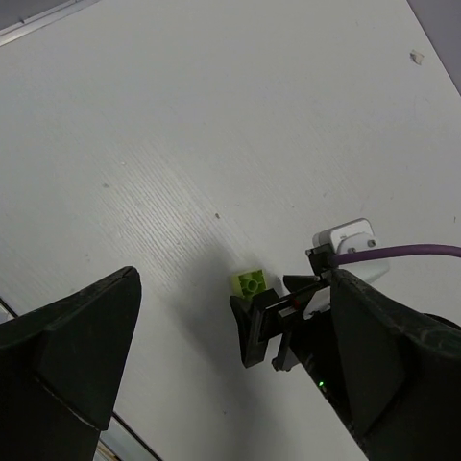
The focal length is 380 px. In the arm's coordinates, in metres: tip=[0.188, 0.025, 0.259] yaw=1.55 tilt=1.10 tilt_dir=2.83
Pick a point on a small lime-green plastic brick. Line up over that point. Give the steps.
Small lime-green plastic brick: pixel (249, 283)
Where the gripper would land: (119, 282)
Offset right in the image ≈ 0.135 m
Offset up in the image ≈ -0.001 m
Image right, in the arm's axes = (cos(yaw), sin(yaw)) = (cos(1.55), sin(1.55)) = (0.021, 1.000)
Image up, in the arm's axes = (-sin(yaw), cos(yaw)) = (-1.000, 0.021)
Move = offset right × image right + offset up × image up = 0.135 × (0.021, 1.000) + (-0.001) × (-1.000, 0.021) = (0.004, 0.135) m
Target = tip + move = (0.188, 0.025) + (0.004, 0.135) = (0.192, 0.160) m
Distance to move = √(0.004² + 0.135²) = 0.135 m
Already lined up (within 0.02 m)? 0.135 ≥ 0.02, so no
